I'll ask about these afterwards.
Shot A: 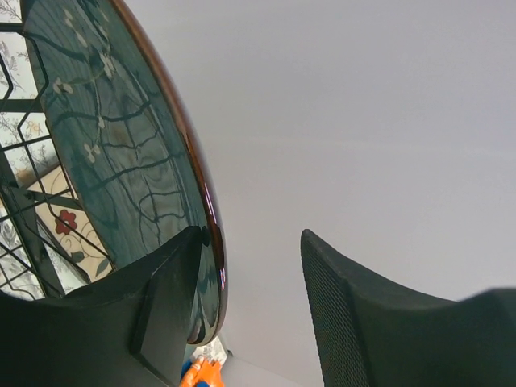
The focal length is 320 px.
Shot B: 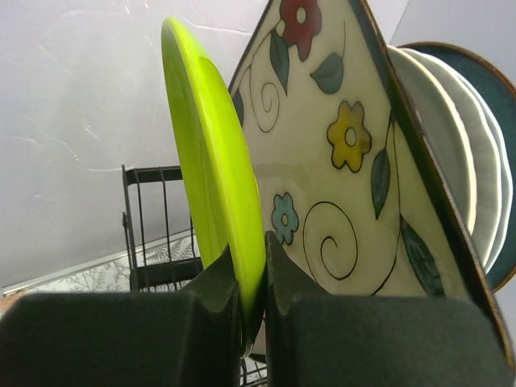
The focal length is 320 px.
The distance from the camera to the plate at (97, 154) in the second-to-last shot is 18.6 centimeters.
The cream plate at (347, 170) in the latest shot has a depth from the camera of 15.2 centimeters.
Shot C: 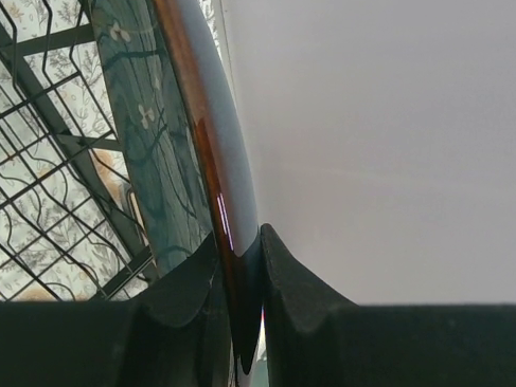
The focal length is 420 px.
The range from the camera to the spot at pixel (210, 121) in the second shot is 8.9 centimeters.
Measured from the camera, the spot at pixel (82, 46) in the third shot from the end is 14.7 centimeters away.
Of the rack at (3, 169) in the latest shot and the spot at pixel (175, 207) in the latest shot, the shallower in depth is the spot at pixel (175, 207) in the latest shot.
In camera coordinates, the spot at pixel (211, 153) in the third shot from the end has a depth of 57.9 centimeters.
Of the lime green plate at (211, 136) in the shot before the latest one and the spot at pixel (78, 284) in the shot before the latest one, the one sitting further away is the spot at pixel (78, 284) in the shot before the latest one.
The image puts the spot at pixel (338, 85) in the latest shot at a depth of 57.3 centimeters.
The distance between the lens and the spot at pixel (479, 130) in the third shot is 47.8 centimeters.
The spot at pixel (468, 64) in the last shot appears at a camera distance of 46.0 centimeters.
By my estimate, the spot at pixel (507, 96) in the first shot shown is 33.9 centimeters from the camera.
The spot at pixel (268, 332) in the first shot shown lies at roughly 87.4 centimeters from the camera.
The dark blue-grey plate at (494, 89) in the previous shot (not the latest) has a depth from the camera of 18.6 centimeters.
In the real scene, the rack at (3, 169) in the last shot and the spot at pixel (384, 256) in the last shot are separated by 51.5 centimeters, point to point.
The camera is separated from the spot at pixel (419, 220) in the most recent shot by 57.1 centimeters.
